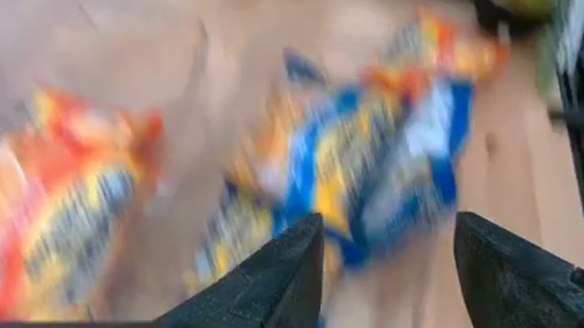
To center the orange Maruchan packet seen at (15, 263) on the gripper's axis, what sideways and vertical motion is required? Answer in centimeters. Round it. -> 21 centimeters left; 9 centimeters down.
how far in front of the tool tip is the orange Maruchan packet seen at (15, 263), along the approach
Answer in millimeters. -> 128 millimeters.
